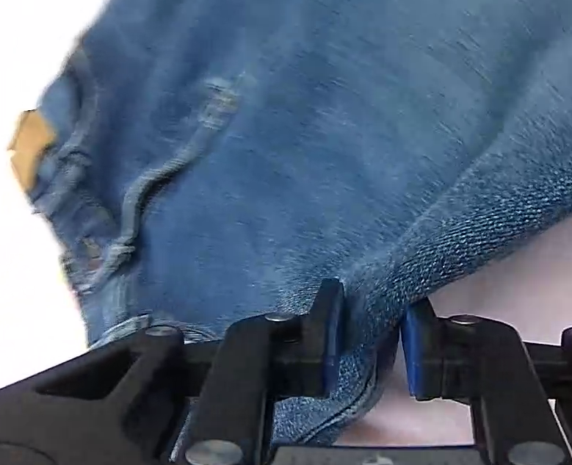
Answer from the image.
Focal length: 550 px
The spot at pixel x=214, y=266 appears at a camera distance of 0.25 m.
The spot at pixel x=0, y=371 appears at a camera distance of 0.41 m.
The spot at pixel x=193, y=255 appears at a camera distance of 0.26 m.
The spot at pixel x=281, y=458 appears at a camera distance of 0.07 m.
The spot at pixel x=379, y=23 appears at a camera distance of 0.20 m.
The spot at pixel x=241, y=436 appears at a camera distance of 0.07 m.
